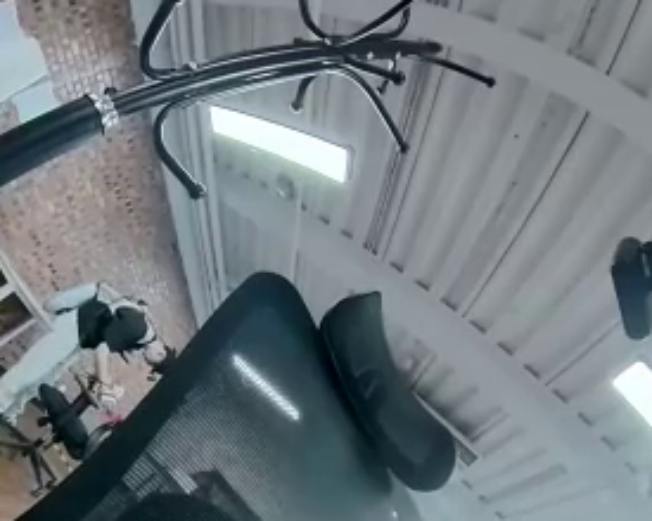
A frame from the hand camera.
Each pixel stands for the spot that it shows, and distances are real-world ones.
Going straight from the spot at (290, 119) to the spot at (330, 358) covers 2.46 m.
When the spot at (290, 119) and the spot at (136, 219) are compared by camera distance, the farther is the spot at (136, 219).
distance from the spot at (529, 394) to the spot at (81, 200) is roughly 3.61 m
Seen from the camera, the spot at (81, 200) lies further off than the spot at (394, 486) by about 2.16 m.
